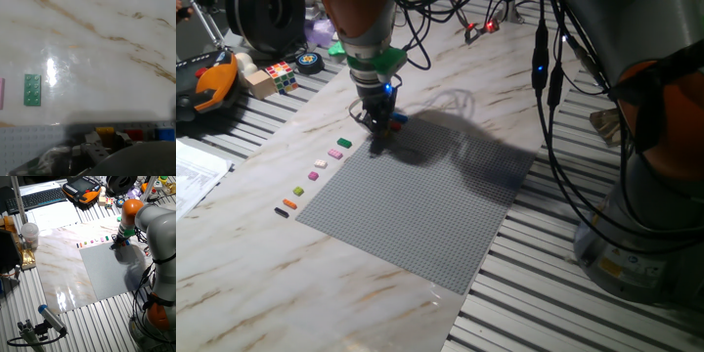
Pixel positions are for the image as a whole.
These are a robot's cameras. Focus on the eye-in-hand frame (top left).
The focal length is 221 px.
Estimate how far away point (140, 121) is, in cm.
23.3
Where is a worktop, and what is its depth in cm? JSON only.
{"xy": [103, 49], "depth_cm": 23.7}
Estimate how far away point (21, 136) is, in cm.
22.8
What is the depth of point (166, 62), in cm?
23.8
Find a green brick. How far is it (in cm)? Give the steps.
Location: (31, 90)
Opposite edges: (32, 74), (32, 105)
Span in pixels = 105 - 74 = 31 px
Physical span ≈ 3.2 cm
Distance = focal length · physical span / span in pixels = 221 · 3.2 / 31 = 22.8 cm
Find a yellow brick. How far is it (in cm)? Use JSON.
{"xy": [104, 130], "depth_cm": 20.0}
